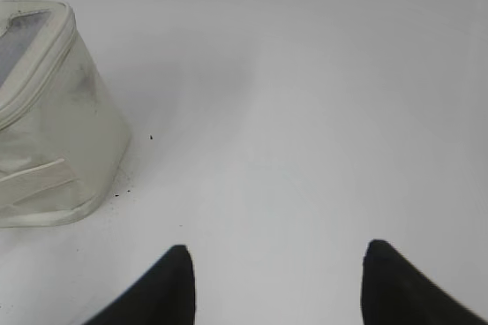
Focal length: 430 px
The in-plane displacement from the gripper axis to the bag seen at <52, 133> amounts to 160 mm to the left and 22 mm down.
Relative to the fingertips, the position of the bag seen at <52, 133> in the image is higher.
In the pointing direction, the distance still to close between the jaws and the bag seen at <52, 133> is 209 mm.
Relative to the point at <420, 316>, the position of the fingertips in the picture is higher.
